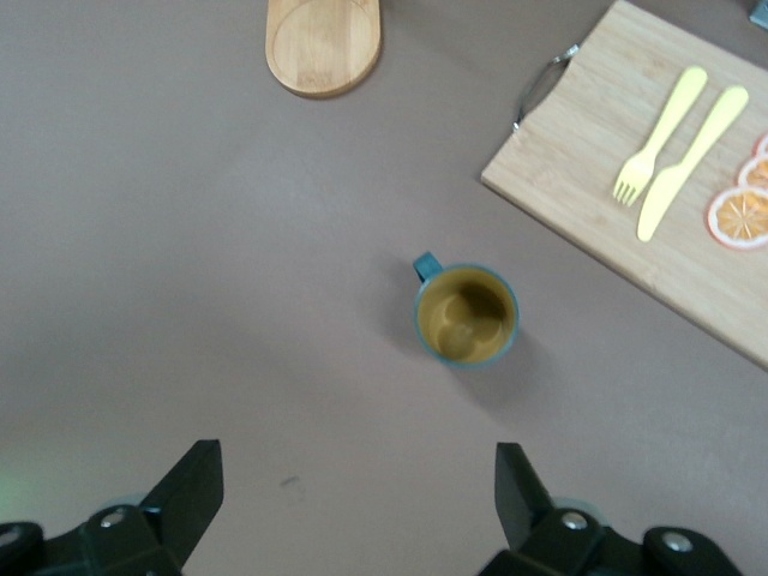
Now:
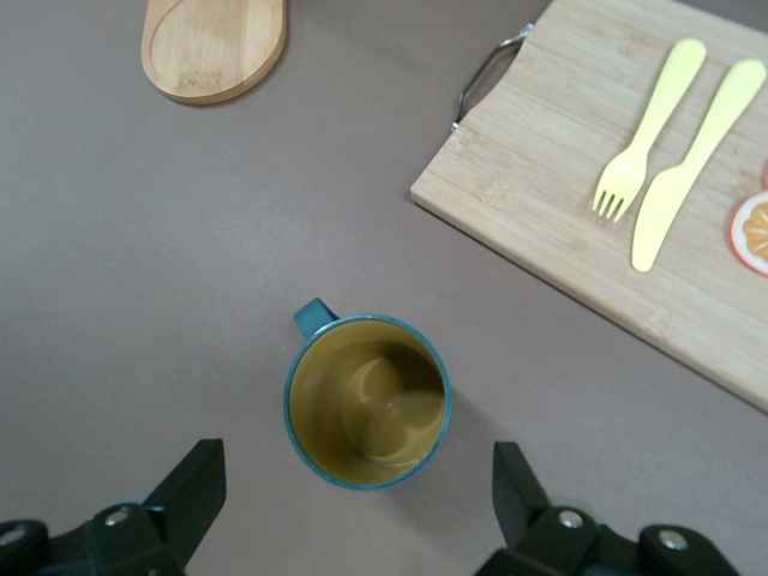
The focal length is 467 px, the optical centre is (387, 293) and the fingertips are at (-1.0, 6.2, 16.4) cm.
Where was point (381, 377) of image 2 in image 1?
[457, 308]
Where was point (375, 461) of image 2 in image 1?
[453, 361]
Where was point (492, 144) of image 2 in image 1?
[543, 143]
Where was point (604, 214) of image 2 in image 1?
[621, 199]
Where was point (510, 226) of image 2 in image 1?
[553, 204]
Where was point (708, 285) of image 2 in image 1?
[688, 251]
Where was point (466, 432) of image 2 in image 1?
[515, 347]
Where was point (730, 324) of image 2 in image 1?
[699, 279]
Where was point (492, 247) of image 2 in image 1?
[539, 219]
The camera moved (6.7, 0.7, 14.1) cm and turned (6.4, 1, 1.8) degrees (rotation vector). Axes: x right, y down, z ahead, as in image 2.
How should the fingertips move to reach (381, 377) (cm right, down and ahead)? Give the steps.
Match in image 1: (457, 308)
Lens distortion: small
Corrected for the turn = (457, 308) rotated by (-6.4, -1, -1.8) degrees = (451, 358)
Parallax in x = 451 - 381 = 70 px
Pixels from centre = 451 - 387 = 64 px
Depth = (focal length * move right - pixels from centre * move ahead) / parallax = (467 * 6.7 - 64 * 14.1) / 70 = (3128.9 - 902.4) / 70 = 2226.5 / 70 = 31.8 cm
Right of the camera = (x - centre x) * depth / focal length = (381 - 387) * 31.8 / 467 = -0.4 cm
Down from the camera = (y - centre y) * depth / focal length = (377 - 293) * 31.8 / 467 = 5.7 cm
From the fingertips = (right, down, depth) - fingertips = (-0.4, 5.7, 31.8) - (-1.0, 6.2, 16.4) = (0.6, -0.5, 15.4) cm
Is that point where the fingertips would close? no
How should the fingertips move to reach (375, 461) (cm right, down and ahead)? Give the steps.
Match in image 1: (453, 361)
Lens distortion: small
Corrected for the turn = (453, 361) rotated by (-6.4, -1, -1.8) degrees = (449, 413)
Parallax in x = 449 - 375 = 74 px
Pixels from centre = 449 - 387 = 62 px
Depth = (focal length * move right - pixels from centre * move ahead) / parallax = (467 * 6.7 - 62 * 14.1) / 74 = (3128.9 - 874.2) / 74 = 2254.7 / 74 = 30.5 cm
Right of the camera = (x - centre x) * depth / focal length = (375 - 387) * 30.5 / 467 = -0.8 cm
Down from the camera = (y - centre y) * depth / focal length = (461 - 293) * 30.5 / 467 = 11.0 cm
From the fingertips = (right, down, depth) - fingertips = (-0.8, 11.0, 30.5) - (-1.0, 6.2, 16.4) = (0.2, 4.8, 14.1) cm
Is that point where the fingertips would close? no
